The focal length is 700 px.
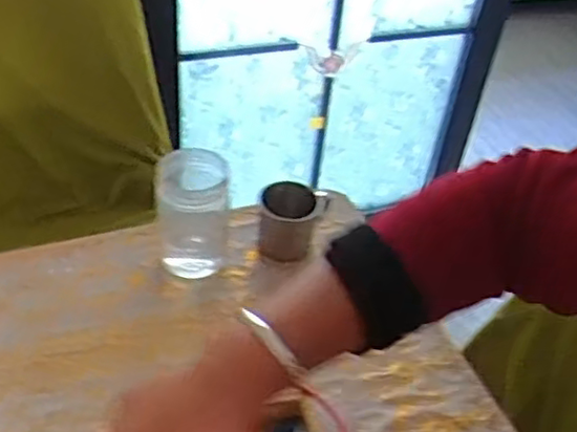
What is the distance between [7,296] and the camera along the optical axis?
2.594ft

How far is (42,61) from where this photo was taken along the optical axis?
119.2cm

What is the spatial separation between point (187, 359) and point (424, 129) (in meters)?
1.314

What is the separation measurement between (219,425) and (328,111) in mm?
1420

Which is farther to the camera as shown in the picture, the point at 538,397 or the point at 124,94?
the point at 124,94

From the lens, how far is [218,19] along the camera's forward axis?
58.60 inches

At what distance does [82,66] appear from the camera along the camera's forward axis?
1.219 meters

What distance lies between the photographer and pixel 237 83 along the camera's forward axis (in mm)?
1597

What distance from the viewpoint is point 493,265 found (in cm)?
40.9

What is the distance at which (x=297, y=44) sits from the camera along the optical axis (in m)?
1.574

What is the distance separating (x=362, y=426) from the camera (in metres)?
0.697

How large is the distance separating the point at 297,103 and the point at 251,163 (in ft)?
0.605

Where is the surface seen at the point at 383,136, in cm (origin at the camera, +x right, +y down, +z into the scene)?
(25.0, -20.9, 185.8)

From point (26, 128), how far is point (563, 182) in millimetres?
1062

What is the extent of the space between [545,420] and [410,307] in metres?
0.511

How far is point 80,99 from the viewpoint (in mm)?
1239

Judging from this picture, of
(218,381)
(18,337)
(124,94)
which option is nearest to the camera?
(218,381)

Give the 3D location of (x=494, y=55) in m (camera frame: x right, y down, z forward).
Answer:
(0.743, -0.581, 2.544)

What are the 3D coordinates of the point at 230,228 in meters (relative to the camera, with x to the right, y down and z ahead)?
(-0.075, 0.015, 0.903)

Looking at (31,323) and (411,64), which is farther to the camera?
(411,64)

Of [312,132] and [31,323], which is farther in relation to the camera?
[312,132]

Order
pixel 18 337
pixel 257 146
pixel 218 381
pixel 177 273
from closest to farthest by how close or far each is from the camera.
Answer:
pixel 218 381 < pixel 18 337 < pixel 177 273 < pixel 257 146

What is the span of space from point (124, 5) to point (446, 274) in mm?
946
